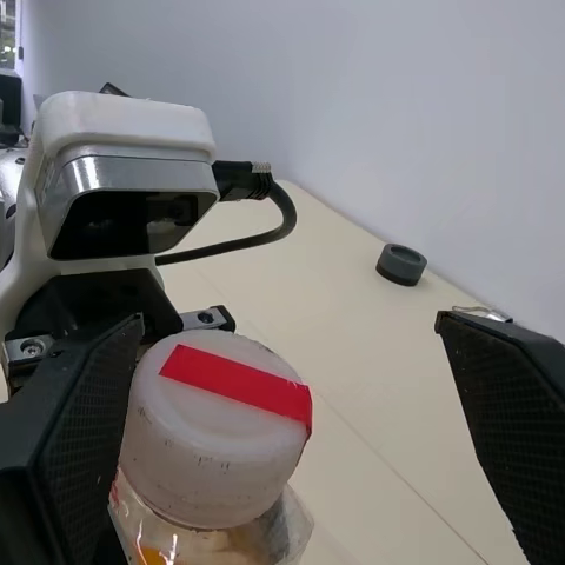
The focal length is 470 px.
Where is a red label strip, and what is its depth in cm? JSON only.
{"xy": [200, 370], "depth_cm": 10.9}
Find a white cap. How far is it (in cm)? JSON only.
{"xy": [208, 458], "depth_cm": 9.4}
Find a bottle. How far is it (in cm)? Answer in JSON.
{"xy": [219, 426], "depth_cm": 9.8}
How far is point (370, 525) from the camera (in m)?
0.30
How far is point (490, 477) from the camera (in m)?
0.08
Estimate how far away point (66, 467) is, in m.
0.06
